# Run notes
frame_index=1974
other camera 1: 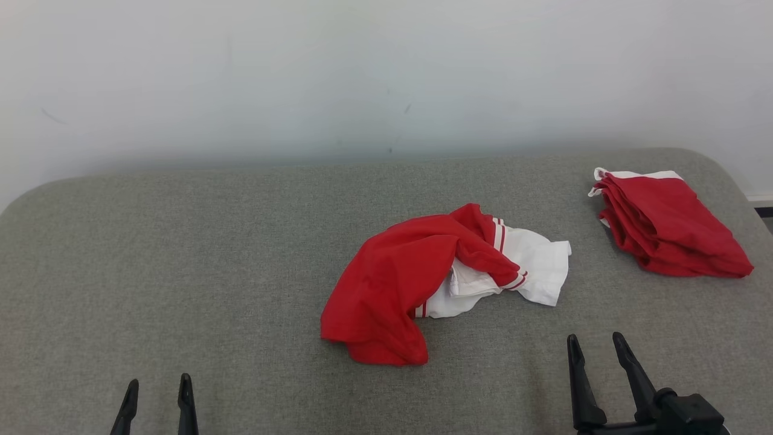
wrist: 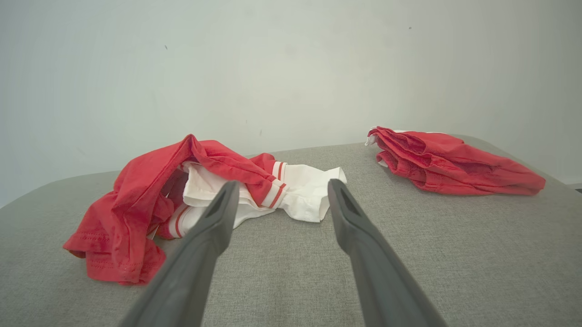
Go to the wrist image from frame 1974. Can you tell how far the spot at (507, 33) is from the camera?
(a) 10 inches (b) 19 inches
b

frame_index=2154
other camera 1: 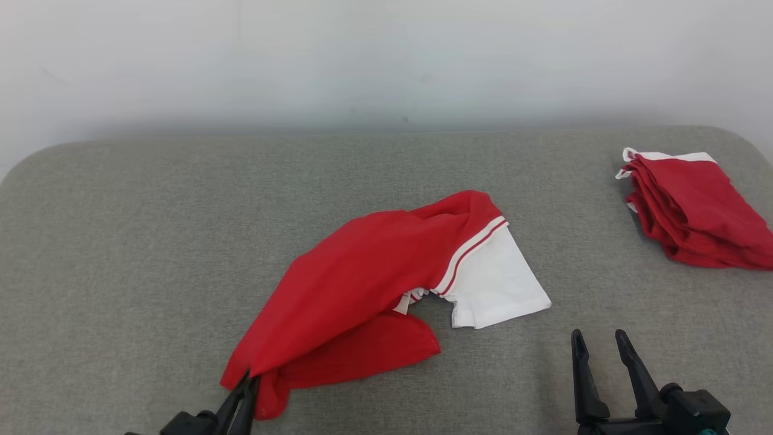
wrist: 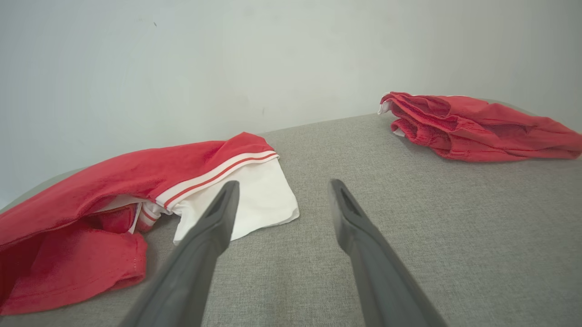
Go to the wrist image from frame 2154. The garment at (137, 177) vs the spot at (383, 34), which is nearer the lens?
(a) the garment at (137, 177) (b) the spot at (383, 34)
a

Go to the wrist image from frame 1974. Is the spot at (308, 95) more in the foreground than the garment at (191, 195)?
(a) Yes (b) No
b

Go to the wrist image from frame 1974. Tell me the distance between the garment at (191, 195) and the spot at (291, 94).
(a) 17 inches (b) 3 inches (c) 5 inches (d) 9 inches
a

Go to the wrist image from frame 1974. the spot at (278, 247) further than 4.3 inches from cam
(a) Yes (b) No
a

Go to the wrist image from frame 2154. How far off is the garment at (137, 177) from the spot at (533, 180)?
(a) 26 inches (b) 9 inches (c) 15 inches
c

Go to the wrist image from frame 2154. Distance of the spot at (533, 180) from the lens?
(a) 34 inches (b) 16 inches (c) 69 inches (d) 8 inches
d

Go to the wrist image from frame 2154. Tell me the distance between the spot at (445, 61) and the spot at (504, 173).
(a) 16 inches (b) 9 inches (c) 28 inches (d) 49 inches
a

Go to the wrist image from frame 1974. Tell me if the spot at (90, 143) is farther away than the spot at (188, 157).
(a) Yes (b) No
a

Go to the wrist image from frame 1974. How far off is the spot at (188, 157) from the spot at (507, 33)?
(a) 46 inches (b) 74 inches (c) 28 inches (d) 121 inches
c

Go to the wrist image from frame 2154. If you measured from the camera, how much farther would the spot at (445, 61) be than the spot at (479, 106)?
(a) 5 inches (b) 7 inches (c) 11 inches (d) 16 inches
c

